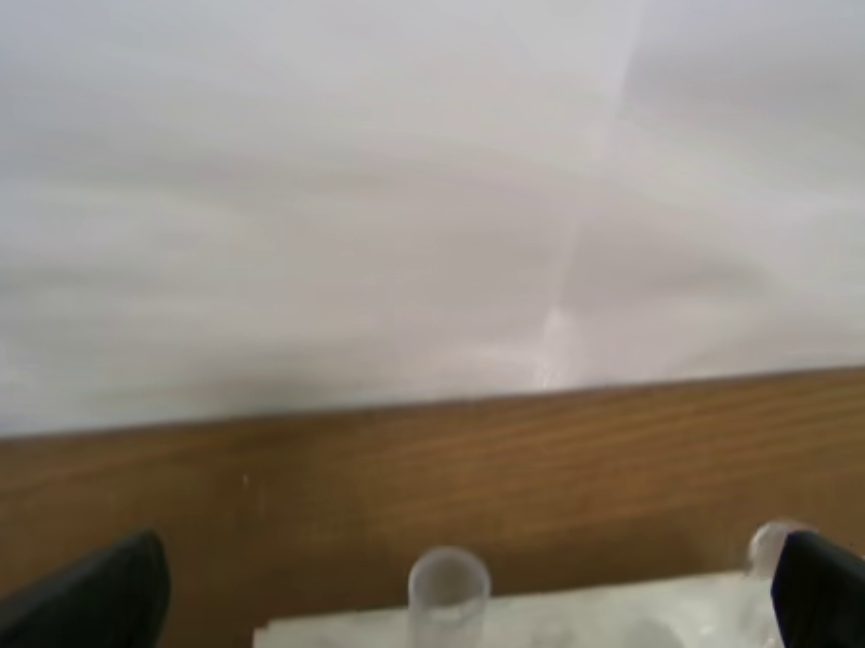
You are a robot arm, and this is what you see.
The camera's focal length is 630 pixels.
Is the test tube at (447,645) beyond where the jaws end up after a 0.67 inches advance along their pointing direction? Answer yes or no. yes
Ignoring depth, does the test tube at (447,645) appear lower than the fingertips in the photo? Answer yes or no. yes
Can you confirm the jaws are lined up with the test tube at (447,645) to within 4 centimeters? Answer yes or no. no
